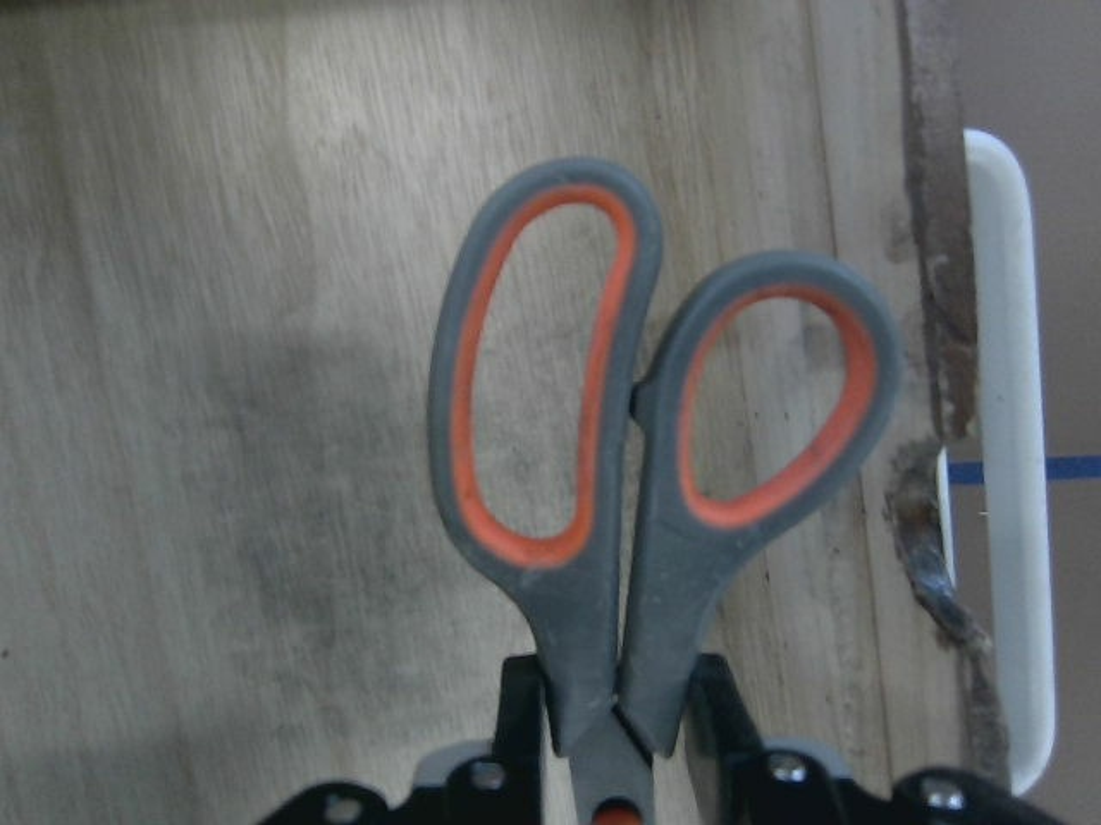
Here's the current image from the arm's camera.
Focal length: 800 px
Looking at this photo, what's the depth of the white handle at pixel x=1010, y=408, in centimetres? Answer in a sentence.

The distance between the lens and the white handle at pixel x=1010, y=408 is 18.6 cm.

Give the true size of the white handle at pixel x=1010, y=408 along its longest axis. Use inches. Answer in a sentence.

In the real world, the longest dimension of the white handle at pixel x=1010, y=408 is about 6.2 in.

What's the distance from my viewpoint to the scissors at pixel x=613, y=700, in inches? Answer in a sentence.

Measured from the camera, the scissors at pixel x=613, y=700 is 5.6 in away.

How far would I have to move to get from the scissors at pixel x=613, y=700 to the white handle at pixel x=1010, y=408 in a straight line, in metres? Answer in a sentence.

The distance from the scissors at pixel x=613, y=700 to the white handle at pixel x=1010, y=408 is 0.118 m.

